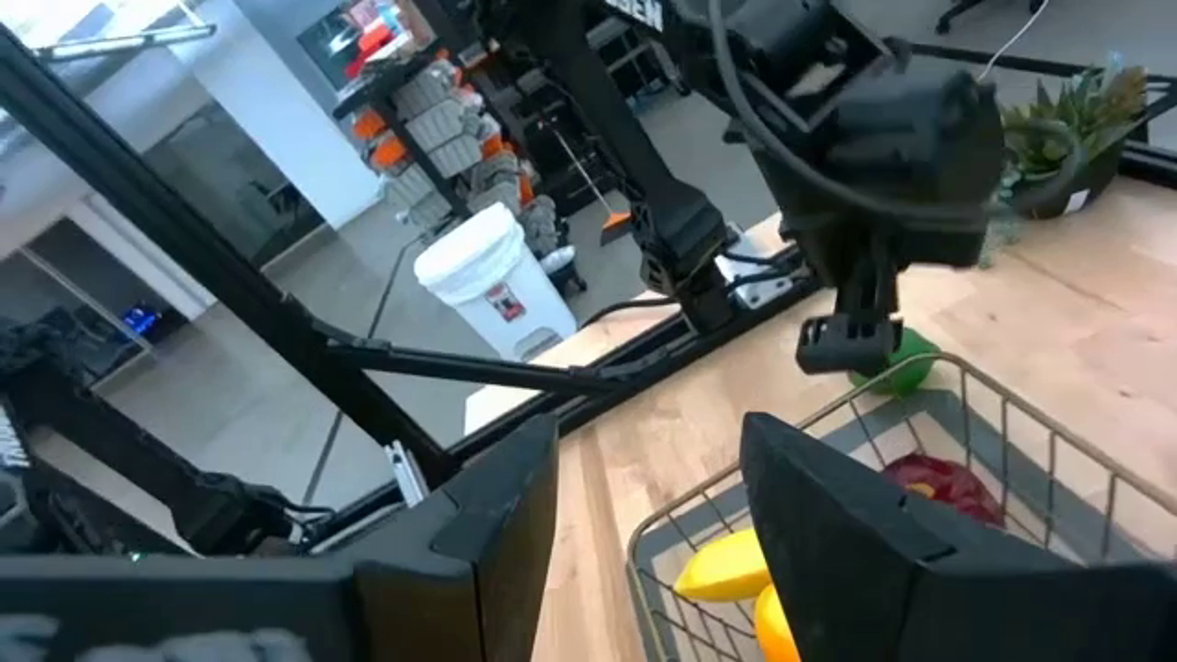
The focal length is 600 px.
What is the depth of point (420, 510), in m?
0.068
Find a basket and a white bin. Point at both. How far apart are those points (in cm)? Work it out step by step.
Basket: pixel (1085, 508), depth ≈ 35.2 cm
White bin: pixel (480, 269), depth ≈ 222.9 cm
Offset across the image ≈ 78.7 cm
Depth offset = 222.9 - 35.2 = 187.7 cm
Distance = √(offset across the image² + depth offset²) = √(78.7² + 187.7²) = 203.5 cm
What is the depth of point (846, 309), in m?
0.375
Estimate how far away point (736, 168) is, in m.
2.856
